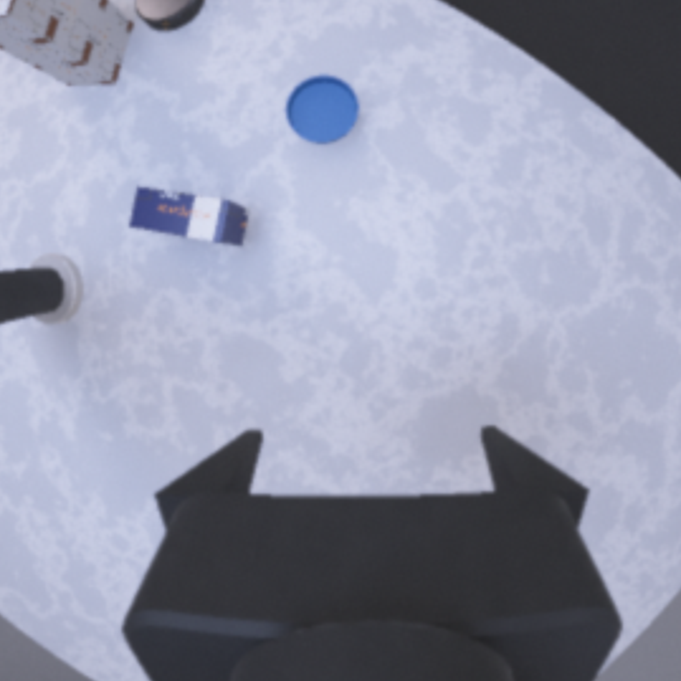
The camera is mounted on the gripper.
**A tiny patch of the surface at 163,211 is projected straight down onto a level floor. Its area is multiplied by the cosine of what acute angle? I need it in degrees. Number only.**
0

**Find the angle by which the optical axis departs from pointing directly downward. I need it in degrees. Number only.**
9

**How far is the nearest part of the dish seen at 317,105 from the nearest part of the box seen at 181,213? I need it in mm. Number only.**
96

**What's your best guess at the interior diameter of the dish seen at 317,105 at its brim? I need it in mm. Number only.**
75

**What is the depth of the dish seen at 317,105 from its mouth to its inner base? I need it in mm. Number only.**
15

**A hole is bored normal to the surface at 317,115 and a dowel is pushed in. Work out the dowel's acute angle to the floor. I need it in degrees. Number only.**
90

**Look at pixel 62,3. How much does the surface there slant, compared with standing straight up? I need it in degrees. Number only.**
0

